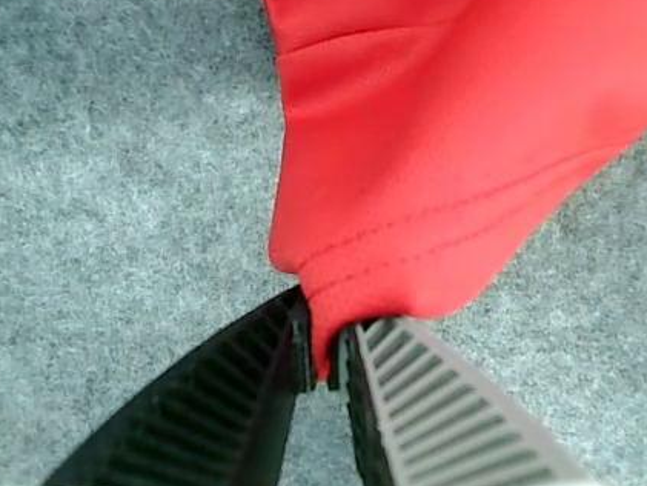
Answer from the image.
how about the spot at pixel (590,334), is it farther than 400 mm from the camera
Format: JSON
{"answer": false}
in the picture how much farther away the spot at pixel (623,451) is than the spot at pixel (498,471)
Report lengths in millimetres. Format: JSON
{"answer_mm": 129}
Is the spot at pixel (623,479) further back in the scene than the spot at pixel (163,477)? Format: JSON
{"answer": true}
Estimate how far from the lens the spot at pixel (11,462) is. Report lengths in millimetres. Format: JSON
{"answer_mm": 227}
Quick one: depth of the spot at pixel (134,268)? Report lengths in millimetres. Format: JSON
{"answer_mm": 200}
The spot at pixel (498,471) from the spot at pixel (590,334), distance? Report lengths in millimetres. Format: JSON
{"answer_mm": 128}
